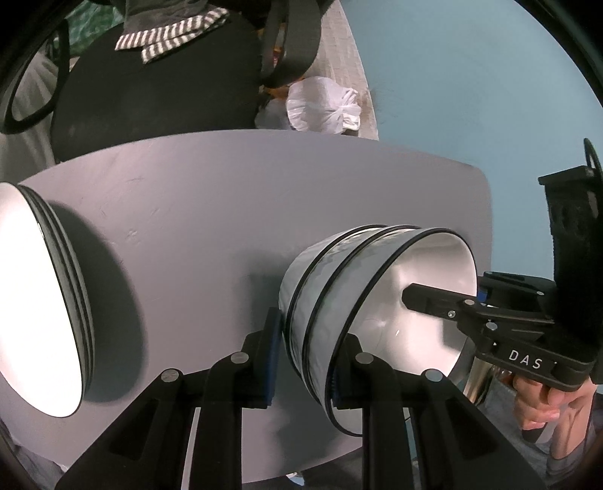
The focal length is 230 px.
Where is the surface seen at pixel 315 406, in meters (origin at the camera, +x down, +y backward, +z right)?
(0.150, -0.194, 0.014)

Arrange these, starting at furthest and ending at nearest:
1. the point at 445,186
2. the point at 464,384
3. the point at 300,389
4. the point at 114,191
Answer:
the point at 464,384 > the point at 445,186 > the point at 300,389 > the point at 114,191

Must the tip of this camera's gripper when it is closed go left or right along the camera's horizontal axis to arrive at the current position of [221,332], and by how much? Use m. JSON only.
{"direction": "left", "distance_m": 0.058}

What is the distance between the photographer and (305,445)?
197 mm

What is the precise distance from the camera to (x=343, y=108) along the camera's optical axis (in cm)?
50.0

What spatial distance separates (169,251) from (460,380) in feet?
1.57

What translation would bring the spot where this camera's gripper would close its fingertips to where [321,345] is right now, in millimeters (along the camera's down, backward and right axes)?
(0, 47, 8)

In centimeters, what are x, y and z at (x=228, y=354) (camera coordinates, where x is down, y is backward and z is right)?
(7.6, -16.0, -5.5)

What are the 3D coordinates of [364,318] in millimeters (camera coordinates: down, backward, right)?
(45, -155, 44)

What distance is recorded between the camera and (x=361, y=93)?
51.8 cm

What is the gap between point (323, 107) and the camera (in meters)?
0.50

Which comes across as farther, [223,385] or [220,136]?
[220,136]

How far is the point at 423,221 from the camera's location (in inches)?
8.61

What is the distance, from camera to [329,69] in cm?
61.3

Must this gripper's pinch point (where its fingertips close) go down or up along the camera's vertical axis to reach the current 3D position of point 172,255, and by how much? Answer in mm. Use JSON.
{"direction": "up", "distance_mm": 34}

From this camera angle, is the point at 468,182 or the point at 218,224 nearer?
the point at 218,224

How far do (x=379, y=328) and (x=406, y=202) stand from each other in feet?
0.41

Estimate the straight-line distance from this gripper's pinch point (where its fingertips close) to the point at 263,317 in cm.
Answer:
4.8

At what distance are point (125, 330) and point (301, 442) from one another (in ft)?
0.69

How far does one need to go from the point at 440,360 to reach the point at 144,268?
211mm

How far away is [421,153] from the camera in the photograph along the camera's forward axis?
0.21 m

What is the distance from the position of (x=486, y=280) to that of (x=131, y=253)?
26.6cm

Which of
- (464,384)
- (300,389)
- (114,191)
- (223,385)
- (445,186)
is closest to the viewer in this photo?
(223,385)

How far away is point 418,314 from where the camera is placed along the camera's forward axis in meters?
0.14

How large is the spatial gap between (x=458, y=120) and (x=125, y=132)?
593mm

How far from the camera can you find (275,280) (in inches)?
6.61

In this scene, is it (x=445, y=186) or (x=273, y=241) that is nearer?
(x=273, y=241)
